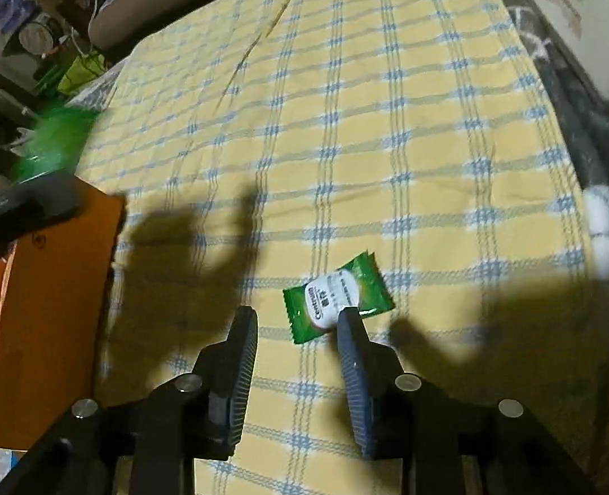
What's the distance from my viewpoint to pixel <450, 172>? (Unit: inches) About 6.8 inches
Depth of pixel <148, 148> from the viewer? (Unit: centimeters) About 31.9 centimeters
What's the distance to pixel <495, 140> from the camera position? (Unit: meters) About 0.165 meters
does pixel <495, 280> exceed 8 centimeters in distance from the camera Yes
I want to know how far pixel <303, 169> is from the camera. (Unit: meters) About 0.220 meters
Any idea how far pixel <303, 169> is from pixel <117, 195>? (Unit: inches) About 8.4 inches
